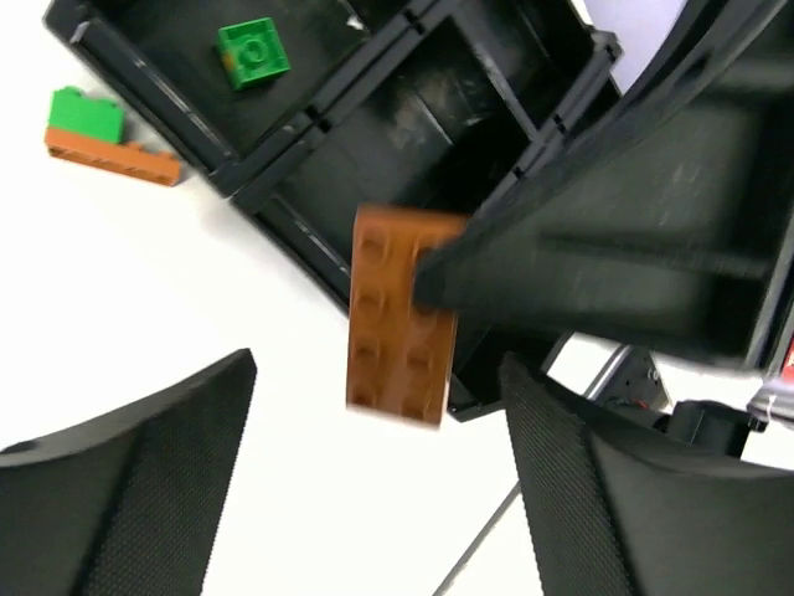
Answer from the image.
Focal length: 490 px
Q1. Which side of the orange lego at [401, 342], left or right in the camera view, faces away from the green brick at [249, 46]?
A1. Right

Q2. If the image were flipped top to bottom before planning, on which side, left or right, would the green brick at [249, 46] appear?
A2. Left

